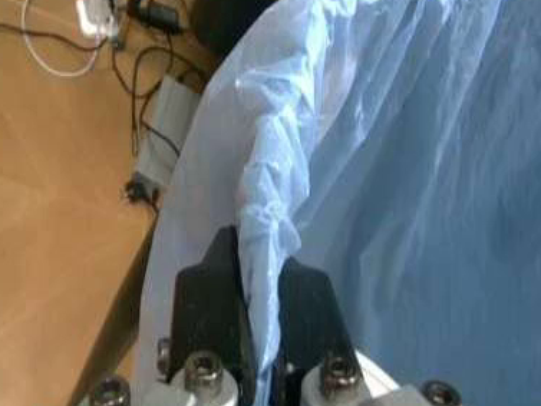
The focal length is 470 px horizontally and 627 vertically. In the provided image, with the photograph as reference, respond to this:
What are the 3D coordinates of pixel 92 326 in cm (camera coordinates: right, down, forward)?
(-34.3, 17.8, 85.1)

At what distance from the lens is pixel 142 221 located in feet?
3.273

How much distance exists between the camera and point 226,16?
0.762ft

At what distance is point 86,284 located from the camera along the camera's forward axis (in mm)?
877

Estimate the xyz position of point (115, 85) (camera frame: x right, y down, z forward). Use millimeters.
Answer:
(-379, -216, 1114)

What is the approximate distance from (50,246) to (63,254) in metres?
0.028

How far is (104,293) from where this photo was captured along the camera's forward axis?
0.888 m

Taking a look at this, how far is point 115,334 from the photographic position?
517mm

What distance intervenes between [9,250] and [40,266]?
6.2 cm

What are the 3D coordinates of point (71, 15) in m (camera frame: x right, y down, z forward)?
(-0.499, -0.354, 1.136)

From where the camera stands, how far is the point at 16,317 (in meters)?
0.785

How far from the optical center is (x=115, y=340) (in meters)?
0.519

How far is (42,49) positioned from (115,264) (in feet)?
1.461

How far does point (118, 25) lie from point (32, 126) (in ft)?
1.043

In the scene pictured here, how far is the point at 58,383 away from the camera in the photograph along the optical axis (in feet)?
2.549

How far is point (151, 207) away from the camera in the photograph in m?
1.025
